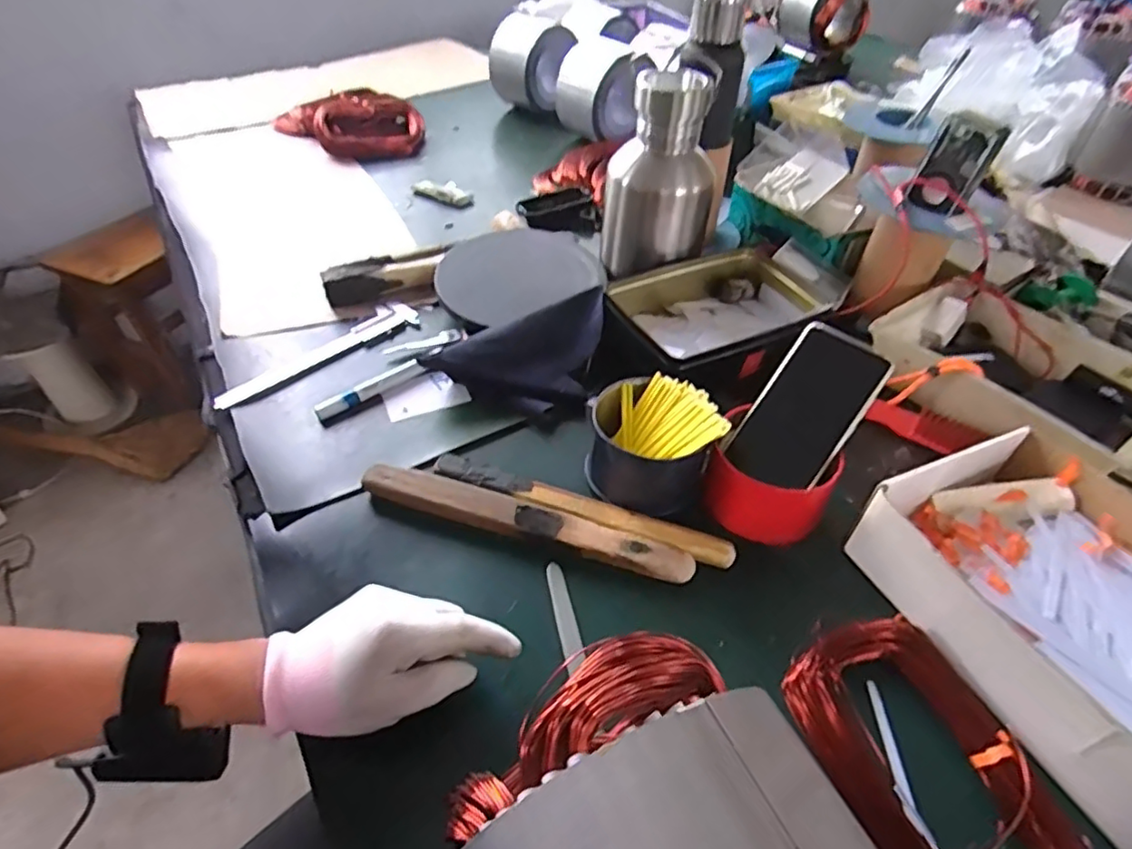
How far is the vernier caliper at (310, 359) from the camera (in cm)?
65.2
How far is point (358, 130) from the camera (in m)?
1.062
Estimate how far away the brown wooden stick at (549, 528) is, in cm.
49.6
